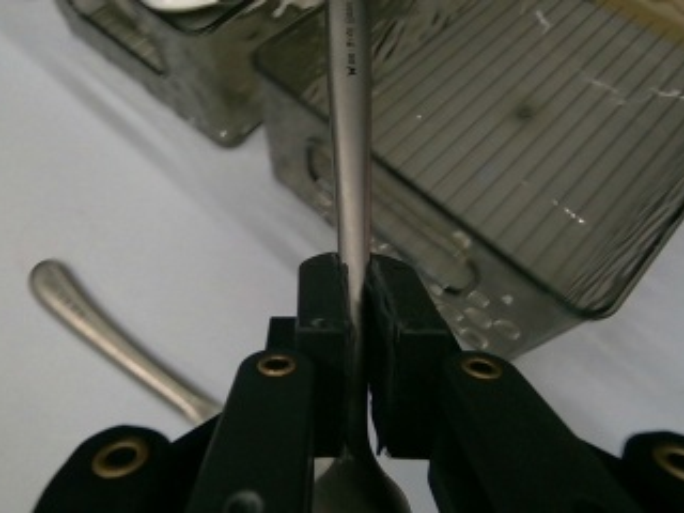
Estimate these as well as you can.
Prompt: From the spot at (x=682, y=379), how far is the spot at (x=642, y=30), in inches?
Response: 8.5 in

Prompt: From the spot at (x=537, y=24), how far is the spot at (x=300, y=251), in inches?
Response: 8.4 in

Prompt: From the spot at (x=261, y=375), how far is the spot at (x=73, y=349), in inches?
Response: 7.0 in

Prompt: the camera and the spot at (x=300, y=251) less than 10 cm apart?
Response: no

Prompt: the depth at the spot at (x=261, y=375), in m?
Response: 0.065 m

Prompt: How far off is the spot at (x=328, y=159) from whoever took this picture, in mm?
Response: 187 mm

